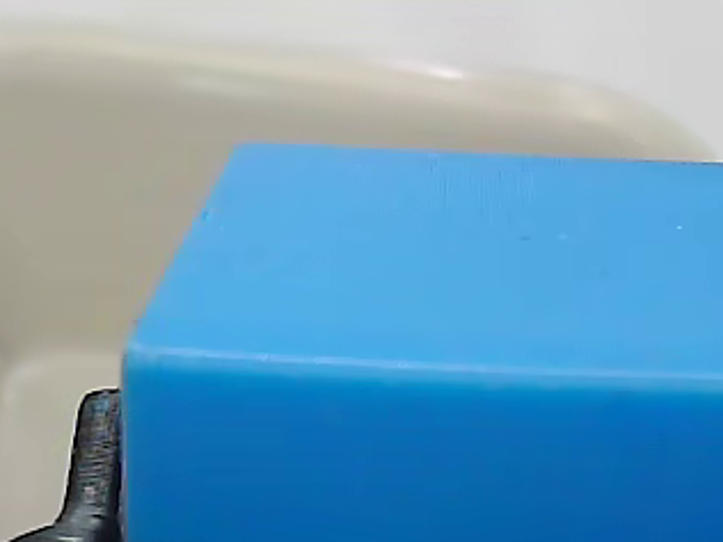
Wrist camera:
[request] Is the point at (78, 266) farther from the camera than the point at (721, 58), or is it the other way around? Format: JSON
[reply] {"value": "point at (721, 58)"}
[request] Depth reading at the point at (154, 97) (centimetres)? Format: JSON
[reply] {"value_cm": 31.9}
[request] Checking: how far is the point at (419, 122) from my camera right now (centimetres)? Format: JSON
[reply] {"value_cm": 32.2}
[request] Depth to the point at (454, 85), please. Measure in centimetres. Format: JSON
[reply] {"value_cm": 32.0}
[request] How far is the point at (49, 124) from me, looking through this camera (centimetres)? Format: JSON
[reply] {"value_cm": 32.2}
